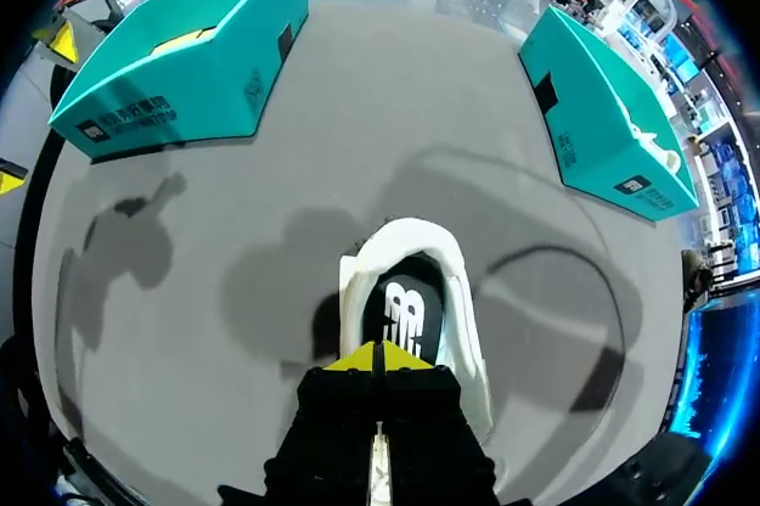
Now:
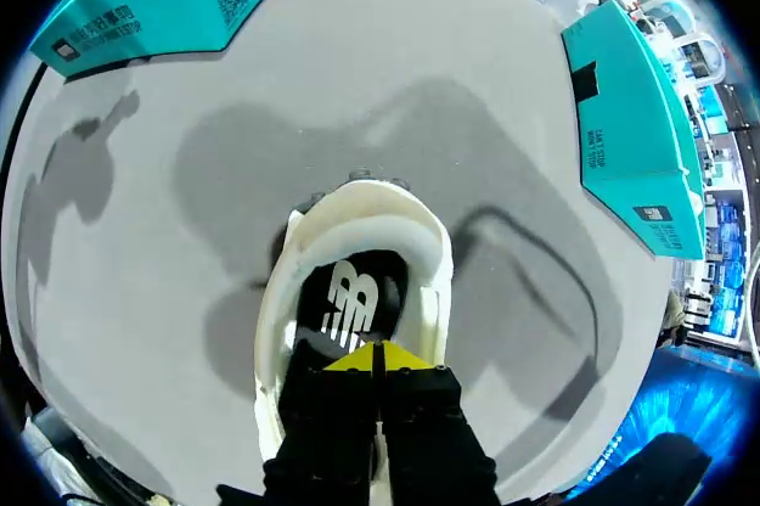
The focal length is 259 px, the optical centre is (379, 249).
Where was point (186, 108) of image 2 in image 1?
[231, 186]
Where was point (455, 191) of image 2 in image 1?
[462, 219]
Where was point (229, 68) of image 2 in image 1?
[262, 149]
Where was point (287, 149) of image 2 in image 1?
[327, 210]
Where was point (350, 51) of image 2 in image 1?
[356, 124]
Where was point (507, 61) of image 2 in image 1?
[478, 99]
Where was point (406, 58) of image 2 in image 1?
[400, 121]
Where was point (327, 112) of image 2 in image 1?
[352, 177]
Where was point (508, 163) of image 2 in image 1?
[498, 186]
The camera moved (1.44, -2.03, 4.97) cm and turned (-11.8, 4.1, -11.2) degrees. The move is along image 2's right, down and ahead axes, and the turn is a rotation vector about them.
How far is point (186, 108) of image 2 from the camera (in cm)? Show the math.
In image 1: (231, 186)
Lens distortion: too large to triangulate
Estimated depth ~ 14.6 cm
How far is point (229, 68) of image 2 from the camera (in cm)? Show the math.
In image 1: (262, 149)
Lens distortion: too large to triangulate
Estimated depth ~ 15.1 cm
